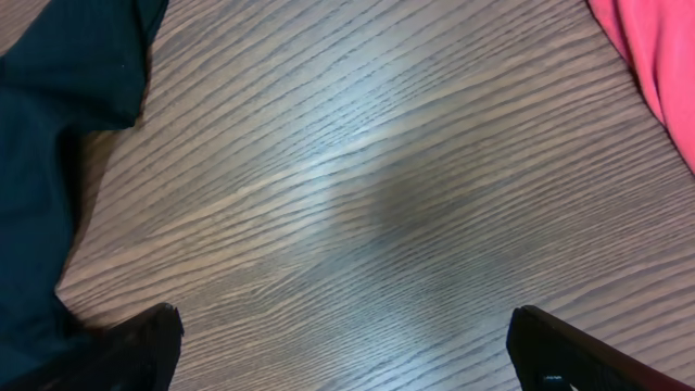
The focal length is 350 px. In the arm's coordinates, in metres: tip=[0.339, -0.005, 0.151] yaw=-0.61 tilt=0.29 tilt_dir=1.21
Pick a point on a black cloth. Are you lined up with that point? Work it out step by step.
Black cloth: at (54, 75)
Where the gripper would land: (362, 210)
Gap right in the image ≈ -0.230 m
Gap up in the image ≈ 0.098 m
Image right, in the arm's axes = (cos(yaw), sin(yaw)) = (cos(-0.61), sin(-0.61)) = (0.820, -0.573)
Image up, in the arm's axes = (-sin(yaw), cos(yaw)) = (0.573, 0.820)
Move = gap right × image right + gap up × image up = -0.230 × (0.820, -0.573) + 0.098 × (0.573, 0.820) = (-0.132, 0.212) m
Goal = tip + move = (0.339, -0.005) + (-0.132, 0.212) = (0.207, 0.207) m
Length of the move = √((-0.132)² + 0.212²) = 0.250 m
Lined up (within 0.02 m)? 0.250 ≥ 0.02, so no
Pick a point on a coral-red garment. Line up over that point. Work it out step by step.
Coral-red garment: at (652, 43)
Where the gripper would land: (362, 210)
Gap right in the image ≈ 0.176 m
Gap up in the image ≈ 0.108 m
Image right, in the arm's axes = (cos(yaw), sin(yaw)) = (cos(-0.61), sin(-0.61)) = (0.820, -0.573)
Image up, in the arm's axes = (-sin(yaw), cos(yaw)) = (0.573, 0.820)
Move = gap right × image right + gap up × image up = 0.176 × (0.820, -0.573) + 0.108 × (0.573, 0.820) = (0.206, -0.012) m
Goal = tip + move = (0.339, -0.005) + (0.206, -0.012) = (0.545, -0.017) m
Length of the move = √(0.206² + (-0.012)²) = 0.206 m
Lined up to begin with (within 0.02 m)? 0.206 ≥ 0.02, so no
